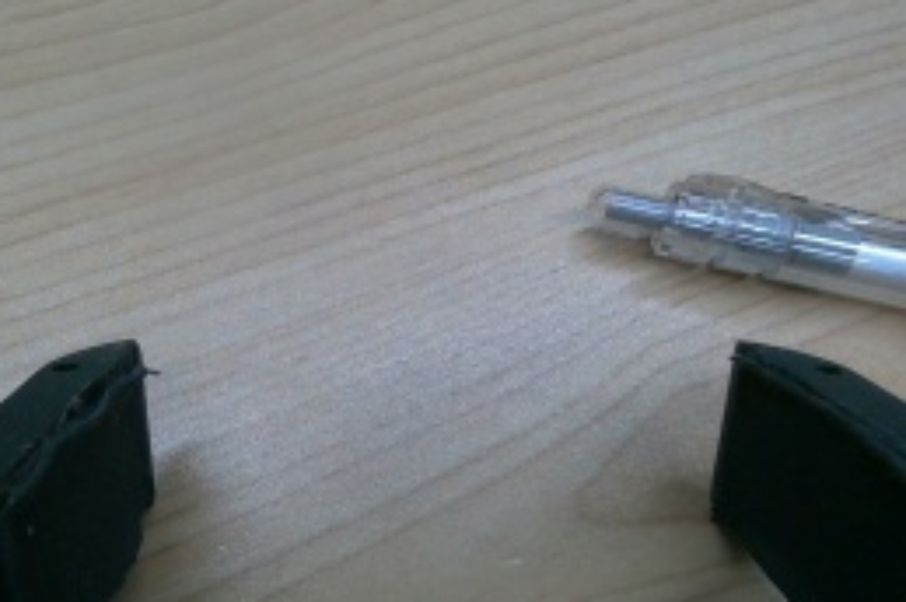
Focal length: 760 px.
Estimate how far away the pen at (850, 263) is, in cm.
11.8
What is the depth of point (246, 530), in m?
0.102
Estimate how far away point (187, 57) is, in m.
0.144
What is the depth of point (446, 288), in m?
0.120
